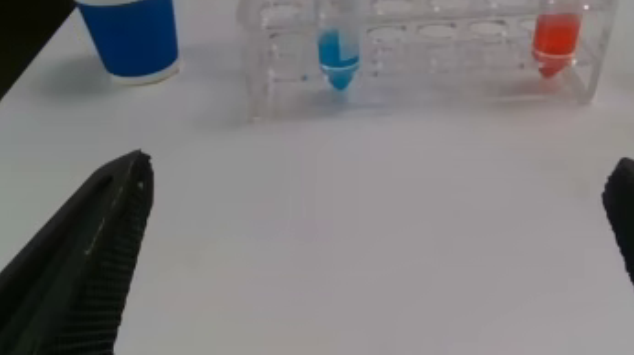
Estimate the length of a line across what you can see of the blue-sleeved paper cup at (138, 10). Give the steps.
Actual size ≈ 6.3 cm
Edges: (84, 15), (173, 7)
Size in the image = √((173 − 84)² + (15 − 7)²) = 89 px
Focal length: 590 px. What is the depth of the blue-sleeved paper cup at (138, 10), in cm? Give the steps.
Distance = focal length × actual size ÷ size in the image = 590 × 6.3 ÷ 89 = 41.8 cm
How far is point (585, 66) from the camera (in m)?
0.40
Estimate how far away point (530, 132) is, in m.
0.39
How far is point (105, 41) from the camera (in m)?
0.44
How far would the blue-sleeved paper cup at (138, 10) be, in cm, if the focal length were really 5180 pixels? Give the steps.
Distance = focal length × actual size ÷ size in the image = 5180 × 6.3 ÷ 89 = 366.7 cm
